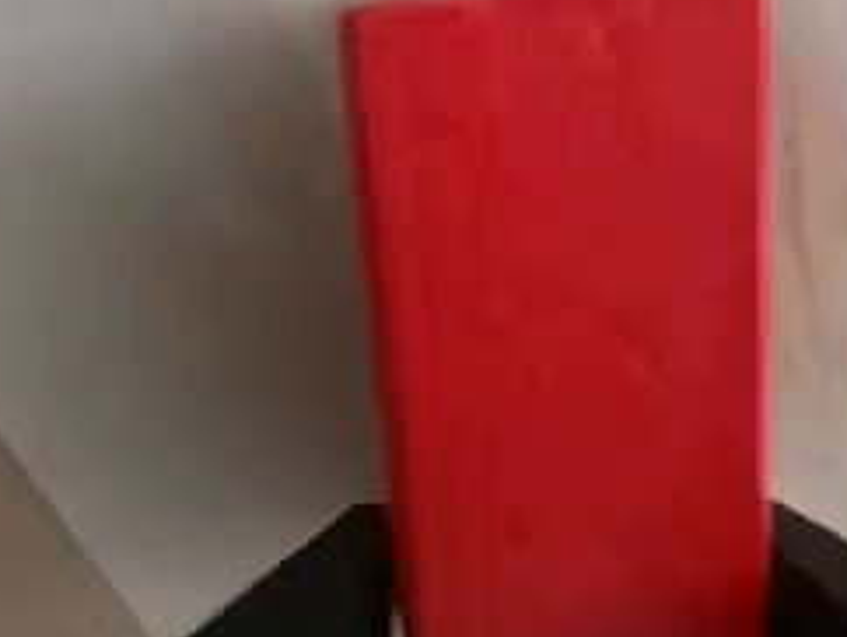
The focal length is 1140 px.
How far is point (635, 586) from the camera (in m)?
0.09
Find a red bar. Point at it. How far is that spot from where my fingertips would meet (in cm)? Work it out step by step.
Where the fingertips would meet: at (581, 544), depth ≈ 10.9 cm
Red bar: at (561, 351), depth ≈ 8.0 cm
Forward = object depth - fingertip depth = 8.0 - 10.9 = -2.9 cm
Right of the fingertips ≈ -0.4 cm
Down from the fingertips ≈ -1.8 cm
Straight-line distance = sqrt(forward^2 + right^2 + down^2) = sqrt((-2.9)^2 + (-0.4)^2 + (-1.8)^2) = 3.4 cm
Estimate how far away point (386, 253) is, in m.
0.08
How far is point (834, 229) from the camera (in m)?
0.11
